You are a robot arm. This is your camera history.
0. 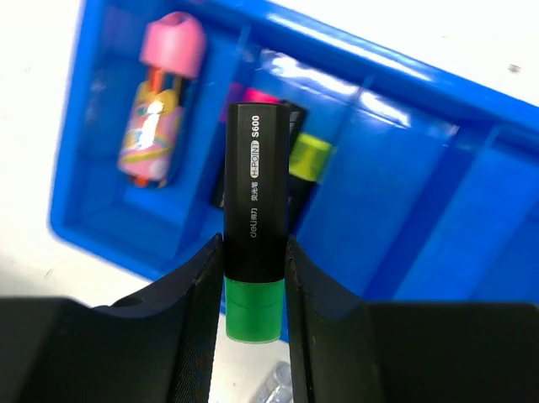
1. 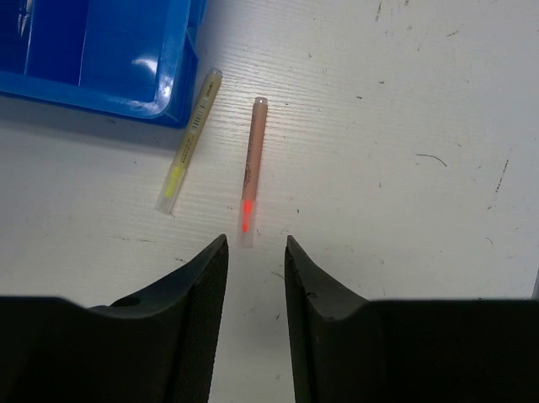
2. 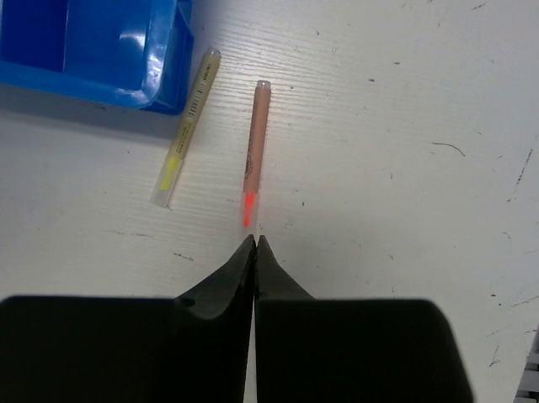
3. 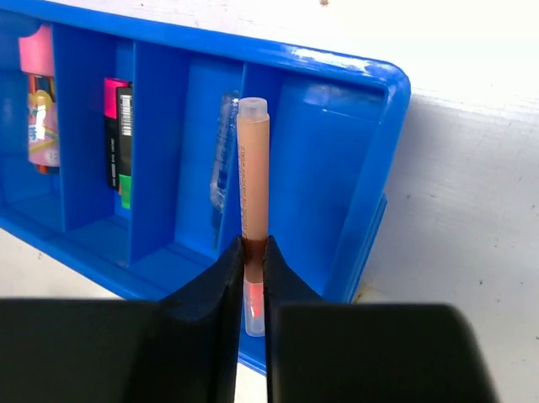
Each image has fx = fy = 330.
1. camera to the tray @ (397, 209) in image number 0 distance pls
27.5 cm
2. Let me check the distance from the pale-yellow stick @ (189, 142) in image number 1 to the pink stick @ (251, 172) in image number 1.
5.3 cm
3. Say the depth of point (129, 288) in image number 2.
26.1 cm
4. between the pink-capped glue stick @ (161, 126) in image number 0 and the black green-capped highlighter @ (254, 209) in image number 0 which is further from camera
The pink-capped glue stick
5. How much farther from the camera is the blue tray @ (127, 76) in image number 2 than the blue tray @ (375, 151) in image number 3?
8.0 cm
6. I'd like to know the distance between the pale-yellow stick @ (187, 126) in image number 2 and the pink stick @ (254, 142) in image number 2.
4.9 cm
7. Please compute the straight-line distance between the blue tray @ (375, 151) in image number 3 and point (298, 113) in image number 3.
10.4 cm
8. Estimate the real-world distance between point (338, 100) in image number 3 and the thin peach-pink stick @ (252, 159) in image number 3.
13.3 cm
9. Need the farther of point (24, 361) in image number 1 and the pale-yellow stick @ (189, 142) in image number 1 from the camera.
The pale-yellow stick @ (189, 142) in image number 1
